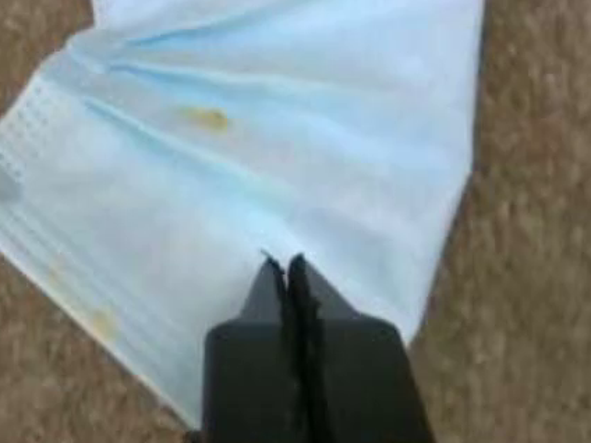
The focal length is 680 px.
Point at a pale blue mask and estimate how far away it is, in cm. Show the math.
Position in the image: (261, 96)
Edges: (94, 10), (465, 183)
Apparent size = √((465 − 94)² + (183 − 10)²) = 409 px
Physical size ≈ 9.1 cm
Depth = focal length × physical size / apparent size = 680 × 9.1 / 409 = 15.1 cm
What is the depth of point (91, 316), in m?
0.151
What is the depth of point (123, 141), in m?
0.154
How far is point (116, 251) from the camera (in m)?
0.152
